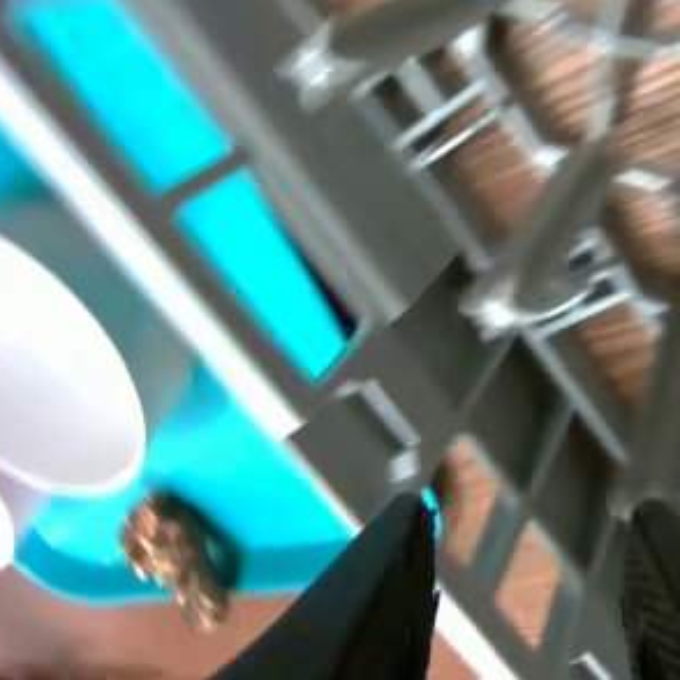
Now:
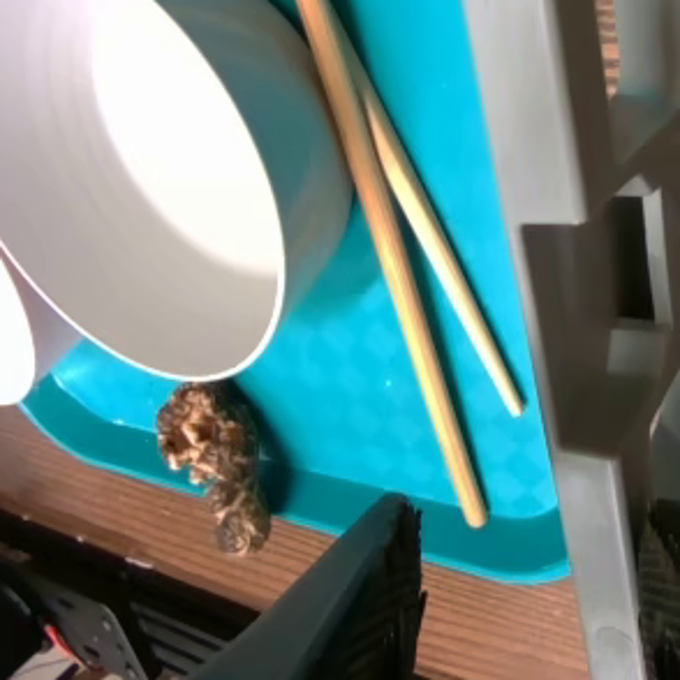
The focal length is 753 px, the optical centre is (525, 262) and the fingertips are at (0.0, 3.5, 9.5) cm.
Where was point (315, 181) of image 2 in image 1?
[151, 333]
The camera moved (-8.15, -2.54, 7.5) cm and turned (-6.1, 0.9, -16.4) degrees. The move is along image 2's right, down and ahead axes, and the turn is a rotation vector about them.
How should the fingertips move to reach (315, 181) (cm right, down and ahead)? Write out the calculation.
In image 1: (151, 333)
Lens distortion: small
With the camera's turn undone = (151, 333) rotated by (6.1, -0.9, 16.4) degrees = (142, 143)
Shift in x = 142 - 315 = -173 px
Pixels from centre = 142 - 525 = -383 px
Depth = (focal length × move right - pixels from centre × move ahead) / shift = (753 × (-8.15) - (-383) × 7.5) / (-173) = (-6136.95 - (-2872.5)) / (-173) = -3264.45 / (-173) = 18.9 cm
Right of the camera = (x - centre x) × depth / focal length = (315 - 525) × 18.9 / 753 = -5.3 cm
Down from the camera = (y - centre y) × depth / focal length = (181 - 262) × 18.9 / 753 = -2.0 cm
Offset = (right, down, depth) - fingertips = (-5.3, -2.0, 18.9) - (0.0, 3.5, 9.5) = (-5.3, -5.5, 9.4) cm
Would closing now pinch that exact spot? no
